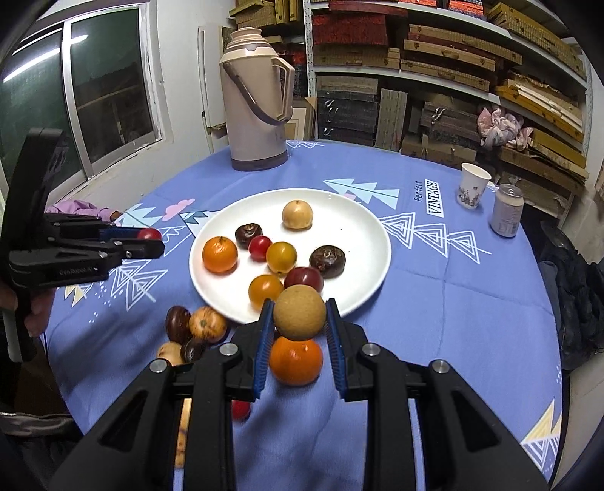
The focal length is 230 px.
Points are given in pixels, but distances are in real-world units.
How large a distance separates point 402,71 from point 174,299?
1.439 meters

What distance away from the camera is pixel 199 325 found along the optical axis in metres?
0.210

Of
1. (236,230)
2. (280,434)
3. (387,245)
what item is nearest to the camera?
(280,434)

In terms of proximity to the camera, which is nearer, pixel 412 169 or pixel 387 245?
pixel 387 245

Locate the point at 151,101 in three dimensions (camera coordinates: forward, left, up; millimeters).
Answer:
(1035, 940, 938)

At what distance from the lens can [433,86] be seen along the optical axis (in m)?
0.919

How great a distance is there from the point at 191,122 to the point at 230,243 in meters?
1.482

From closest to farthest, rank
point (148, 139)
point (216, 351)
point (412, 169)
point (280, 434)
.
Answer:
1. point (216, 351)
2. point (280, 434)
3. point (412, 169)
4. point (148, 139)

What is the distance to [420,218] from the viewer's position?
0.374 m

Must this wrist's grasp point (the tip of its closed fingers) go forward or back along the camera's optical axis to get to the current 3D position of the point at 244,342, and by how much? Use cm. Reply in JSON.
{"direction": "back", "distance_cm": 4.3}

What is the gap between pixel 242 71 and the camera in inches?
15.76

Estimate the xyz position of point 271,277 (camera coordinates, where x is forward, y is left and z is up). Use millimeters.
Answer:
(235, 27, -29)

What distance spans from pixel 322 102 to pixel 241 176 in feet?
3.608

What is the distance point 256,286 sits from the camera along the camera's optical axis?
0.230 meters

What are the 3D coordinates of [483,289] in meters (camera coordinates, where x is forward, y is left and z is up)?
(0.243, -0.258, -0.057)

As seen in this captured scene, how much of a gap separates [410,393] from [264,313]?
0.073 m

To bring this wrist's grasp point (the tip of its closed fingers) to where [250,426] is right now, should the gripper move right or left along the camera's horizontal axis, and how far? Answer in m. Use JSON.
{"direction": "left", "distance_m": 0.043}

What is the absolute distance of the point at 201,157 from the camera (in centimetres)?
148.7

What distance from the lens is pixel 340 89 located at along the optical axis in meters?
1.177

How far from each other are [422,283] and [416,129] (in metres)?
1.661

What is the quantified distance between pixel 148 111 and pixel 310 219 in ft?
4.929

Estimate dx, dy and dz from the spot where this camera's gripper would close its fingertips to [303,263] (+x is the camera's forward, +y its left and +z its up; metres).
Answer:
(0.168, -0.006, 0.017)

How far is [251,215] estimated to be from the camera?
1.218ft

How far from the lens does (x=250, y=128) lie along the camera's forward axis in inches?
19.44

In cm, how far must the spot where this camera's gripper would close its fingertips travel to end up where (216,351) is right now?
6.2

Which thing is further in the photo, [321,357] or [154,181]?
[154,181]
